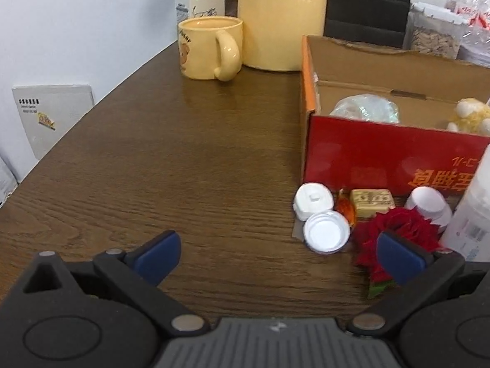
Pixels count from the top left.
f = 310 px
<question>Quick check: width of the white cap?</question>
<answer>Maybe 0.030 m.</answer>
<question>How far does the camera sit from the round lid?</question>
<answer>Roughly 0.199 m from the viewpoint.</answer>
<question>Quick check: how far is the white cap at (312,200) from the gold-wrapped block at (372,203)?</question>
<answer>approx 0.047 m</answer>
